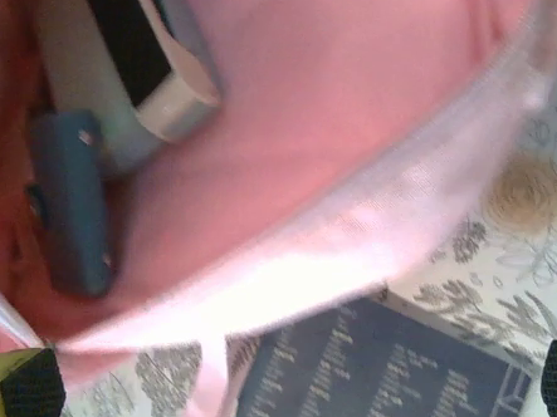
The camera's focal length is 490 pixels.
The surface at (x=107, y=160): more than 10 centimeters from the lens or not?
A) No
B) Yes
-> B)
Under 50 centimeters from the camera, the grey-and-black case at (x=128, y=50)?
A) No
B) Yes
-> B)
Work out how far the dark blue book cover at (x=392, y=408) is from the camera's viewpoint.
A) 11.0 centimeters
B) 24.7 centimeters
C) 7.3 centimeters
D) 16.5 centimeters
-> B)
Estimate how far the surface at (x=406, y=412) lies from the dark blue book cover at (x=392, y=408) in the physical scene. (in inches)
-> 0.3 inches
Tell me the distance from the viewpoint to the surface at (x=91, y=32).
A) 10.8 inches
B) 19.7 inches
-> A)
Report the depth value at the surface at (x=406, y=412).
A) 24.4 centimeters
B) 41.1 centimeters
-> A)
